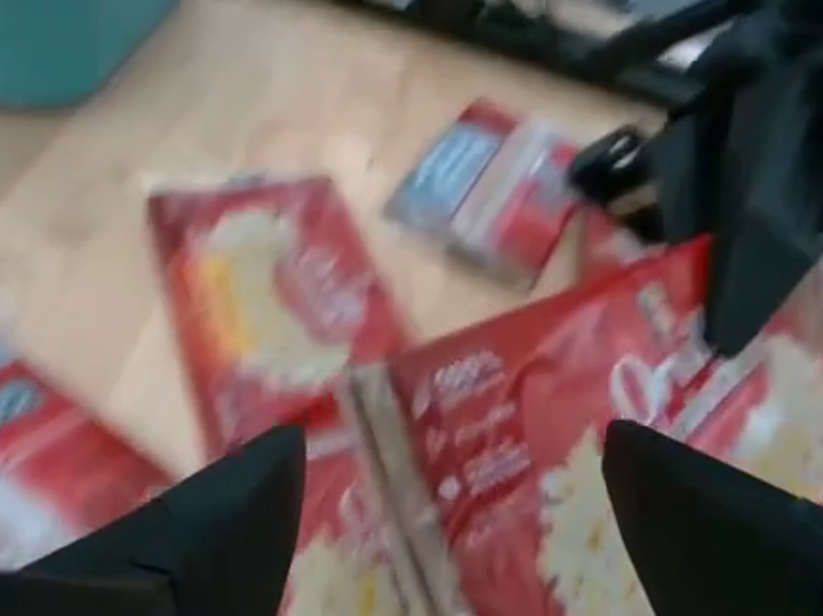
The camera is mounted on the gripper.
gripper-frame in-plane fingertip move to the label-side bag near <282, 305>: left: 6.9 cm, down: 2.9 cm
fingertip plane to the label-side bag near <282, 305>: 19.8 cm
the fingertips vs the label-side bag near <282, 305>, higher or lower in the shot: lower
